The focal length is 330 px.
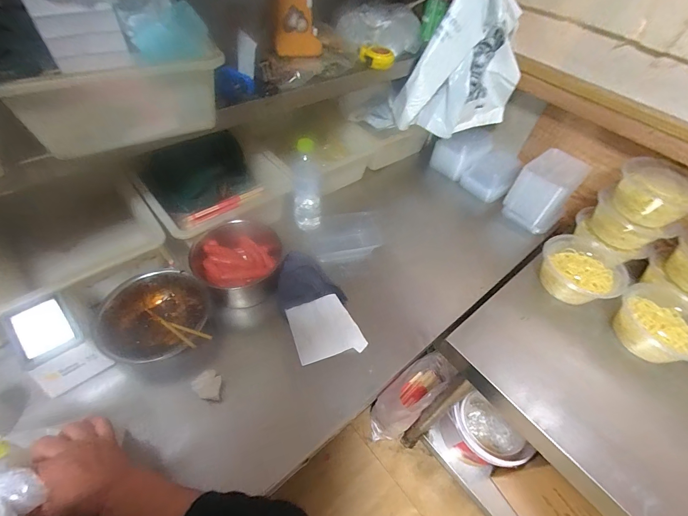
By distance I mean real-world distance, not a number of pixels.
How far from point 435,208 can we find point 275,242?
1.664 ft

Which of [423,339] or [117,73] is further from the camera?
[423,339]

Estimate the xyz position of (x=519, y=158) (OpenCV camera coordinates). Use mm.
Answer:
(537, -305, 1009)

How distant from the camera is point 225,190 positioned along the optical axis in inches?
30.86

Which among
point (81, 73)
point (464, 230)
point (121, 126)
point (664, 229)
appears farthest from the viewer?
point (464, 230)

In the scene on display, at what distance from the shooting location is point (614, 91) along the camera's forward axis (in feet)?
2.422

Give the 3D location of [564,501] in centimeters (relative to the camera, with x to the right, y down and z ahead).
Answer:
(52.5, 58.2, 78.5)

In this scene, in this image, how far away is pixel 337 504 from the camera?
44.05 inches

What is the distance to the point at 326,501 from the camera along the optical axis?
1118 mm

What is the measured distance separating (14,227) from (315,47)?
0.757 m

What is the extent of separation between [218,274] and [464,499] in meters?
1.161

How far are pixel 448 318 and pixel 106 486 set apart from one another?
594mm

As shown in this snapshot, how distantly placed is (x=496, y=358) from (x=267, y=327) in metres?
0.450

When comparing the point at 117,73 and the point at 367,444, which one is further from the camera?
the point at 367,444

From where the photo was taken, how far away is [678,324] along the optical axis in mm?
667

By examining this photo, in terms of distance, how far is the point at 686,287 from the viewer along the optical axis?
69.1 cm

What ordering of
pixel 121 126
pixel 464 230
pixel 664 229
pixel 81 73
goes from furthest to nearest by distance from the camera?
pixel 464 230 → pixel 664 229 → pixel 121 126 → pixel 81 73

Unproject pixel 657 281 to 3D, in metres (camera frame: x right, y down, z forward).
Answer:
(0.699, 0.053, 0.733)

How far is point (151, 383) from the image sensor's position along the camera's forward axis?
572 mm

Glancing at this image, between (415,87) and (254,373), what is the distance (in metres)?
0.781

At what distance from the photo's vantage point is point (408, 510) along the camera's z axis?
111.6 cm

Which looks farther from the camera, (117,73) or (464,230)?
(464,230)

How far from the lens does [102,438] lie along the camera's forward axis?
424mm
